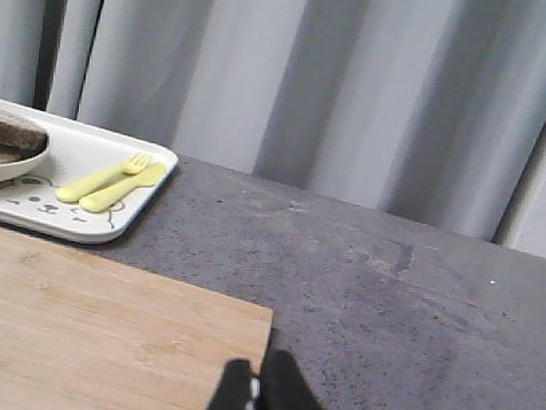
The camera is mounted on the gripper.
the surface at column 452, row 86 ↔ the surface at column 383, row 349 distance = 38.4 cm
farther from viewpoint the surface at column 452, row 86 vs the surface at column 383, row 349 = the surface at column 452, row 86
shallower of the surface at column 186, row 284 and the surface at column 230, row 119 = the surface at column 186, row 284
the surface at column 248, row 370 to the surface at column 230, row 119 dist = 70.6 cm
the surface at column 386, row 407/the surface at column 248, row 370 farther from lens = the surface at column 386, row 407
